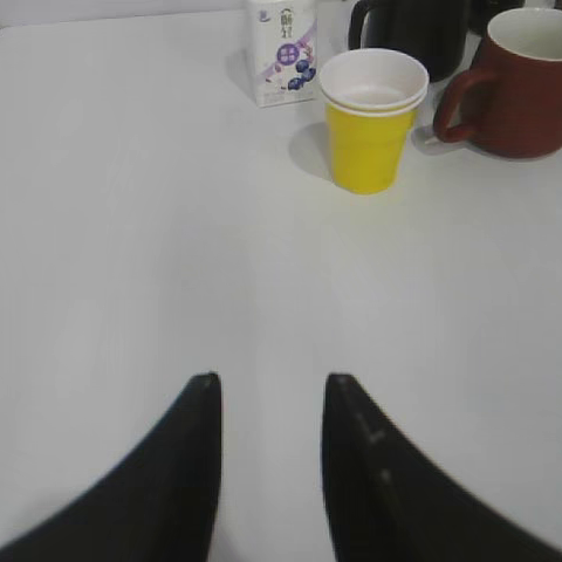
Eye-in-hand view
Would you say the small yellow paper cup is wider than 3 cm?
Answer:
Yes
Need to know how long the small yellow paper cup is before moving on. Round it.
Answer:
10 cm
